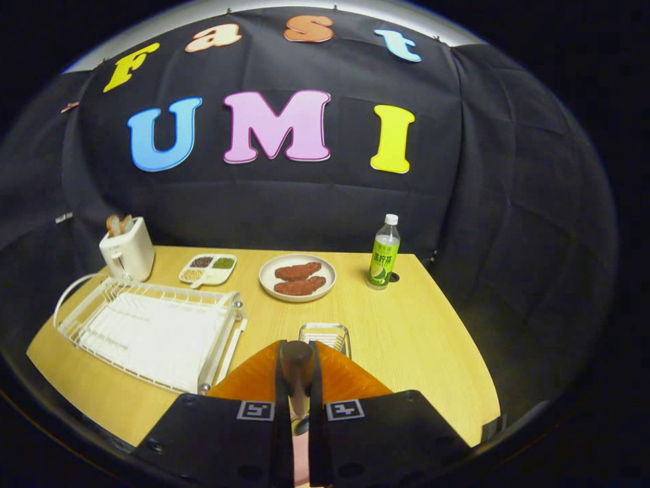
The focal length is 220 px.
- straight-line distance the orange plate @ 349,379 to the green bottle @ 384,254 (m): 0.435
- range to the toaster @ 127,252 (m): 0.412
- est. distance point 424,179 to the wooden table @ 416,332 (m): 0.650
